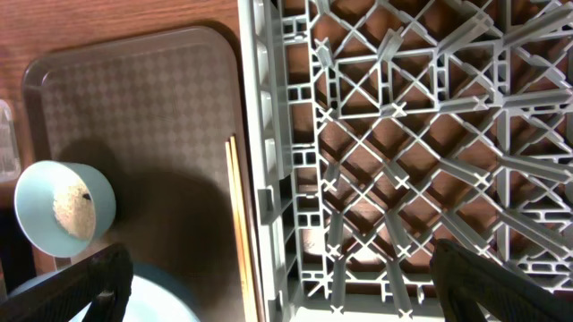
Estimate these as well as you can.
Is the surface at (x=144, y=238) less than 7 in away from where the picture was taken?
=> No.
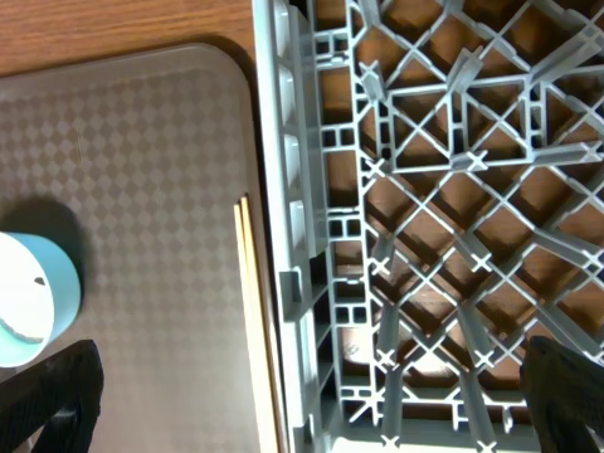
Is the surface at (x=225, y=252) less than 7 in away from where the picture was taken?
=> No.
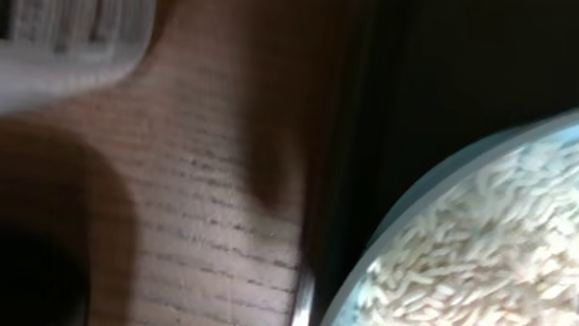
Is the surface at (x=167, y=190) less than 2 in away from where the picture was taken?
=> No.
